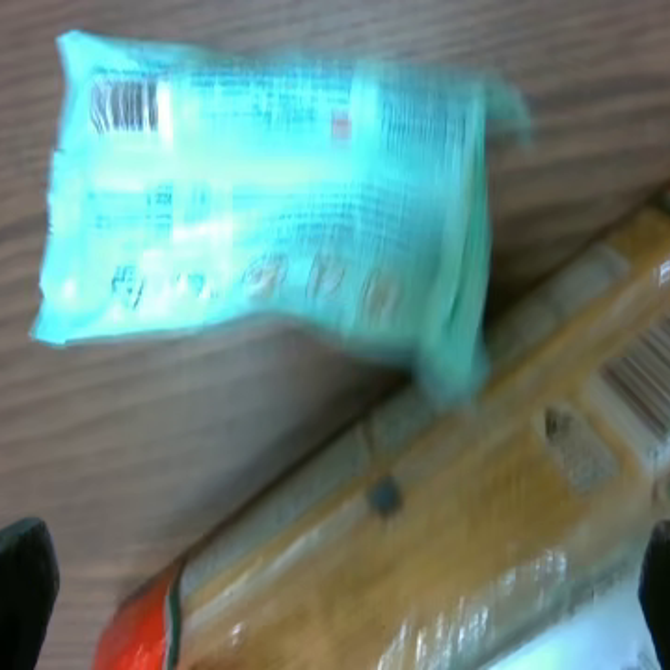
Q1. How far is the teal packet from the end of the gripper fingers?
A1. About 9.3 centimetres

